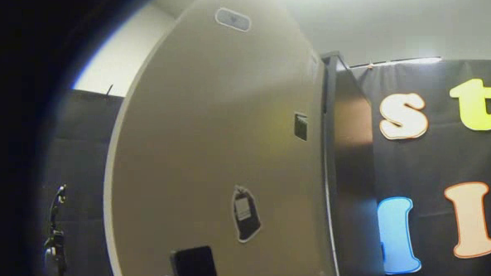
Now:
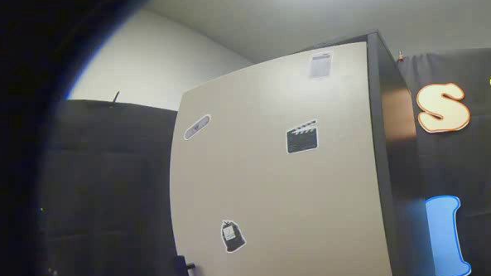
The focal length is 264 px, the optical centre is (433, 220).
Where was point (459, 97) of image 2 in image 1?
[419, 106]
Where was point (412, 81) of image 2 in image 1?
[377, 90]
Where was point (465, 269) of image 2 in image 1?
[415, 265]
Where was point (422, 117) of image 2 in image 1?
[383, 124]
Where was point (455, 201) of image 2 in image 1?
[408, 203]
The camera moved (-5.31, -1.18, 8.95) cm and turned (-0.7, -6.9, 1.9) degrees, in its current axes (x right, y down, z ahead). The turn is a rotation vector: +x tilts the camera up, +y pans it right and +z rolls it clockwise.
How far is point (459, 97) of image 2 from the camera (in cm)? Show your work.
Match in image 1: (419, 106)
Lens distortion: too large to triangulate
Depth by eye ≈ 87.9 cm
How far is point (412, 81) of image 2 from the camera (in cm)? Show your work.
Match in image 1: (377, 90)
Lens distortion: too large to triangulate
Depth by eye ≈ 85.0 cm
